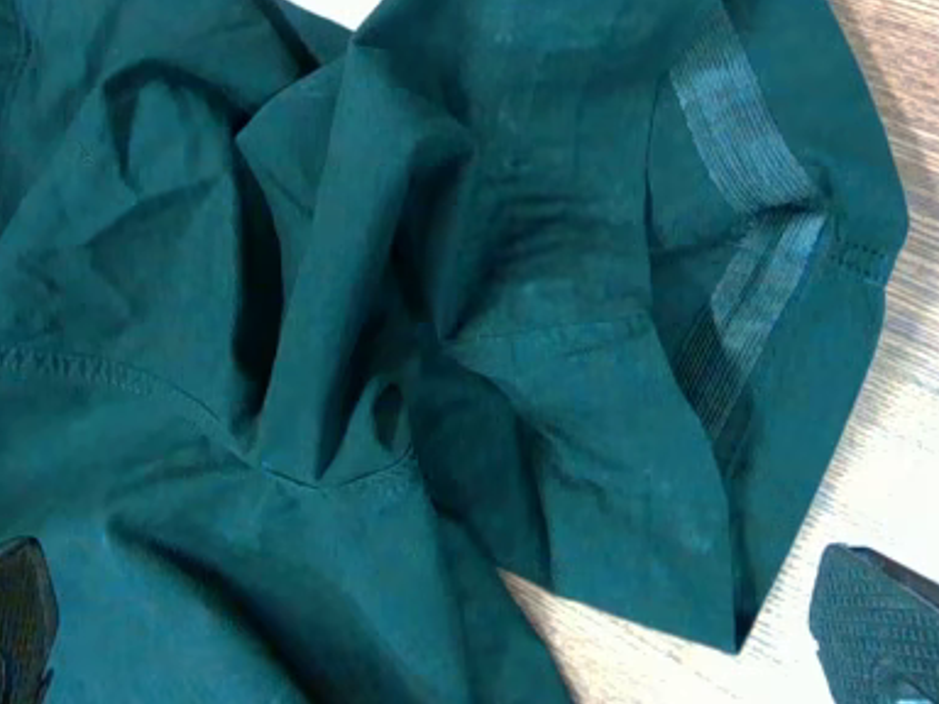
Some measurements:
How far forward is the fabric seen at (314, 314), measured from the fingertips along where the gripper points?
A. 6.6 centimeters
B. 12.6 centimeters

B

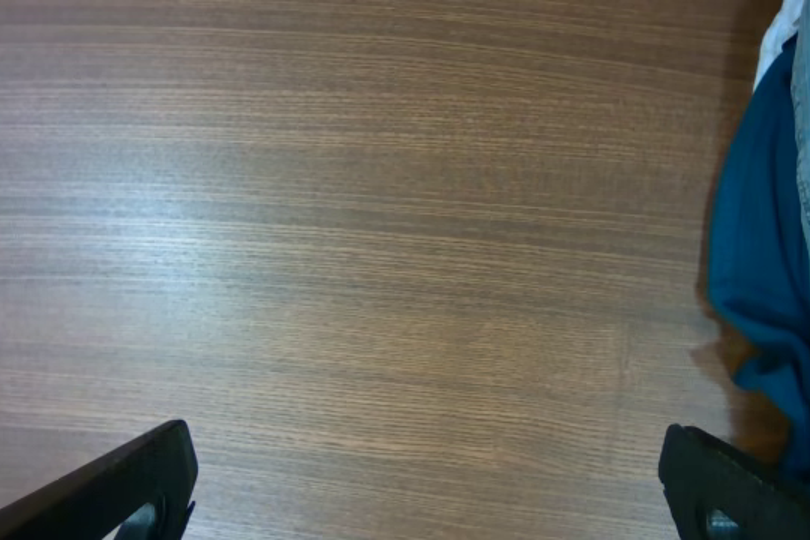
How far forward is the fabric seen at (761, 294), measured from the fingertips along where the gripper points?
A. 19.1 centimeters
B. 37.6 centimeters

A

